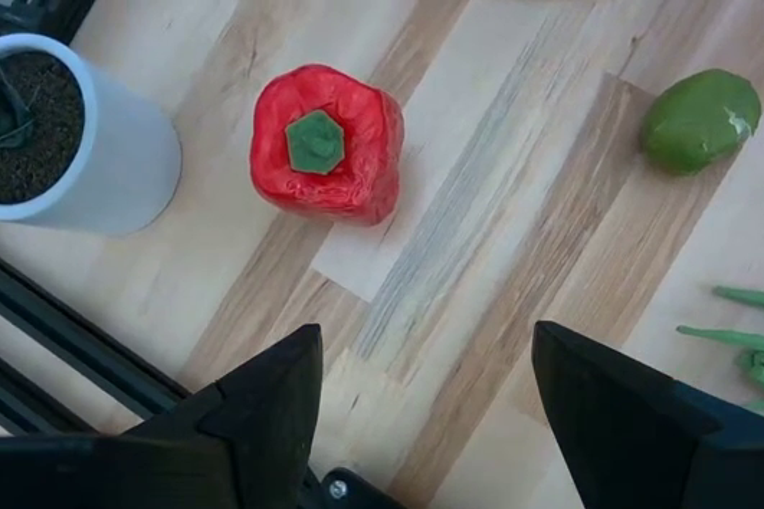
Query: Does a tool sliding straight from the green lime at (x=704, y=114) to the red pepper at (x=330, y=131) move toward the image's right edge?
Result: No
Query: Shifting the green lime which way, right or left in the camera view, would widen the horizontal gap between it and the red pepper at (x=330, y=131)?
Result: Right
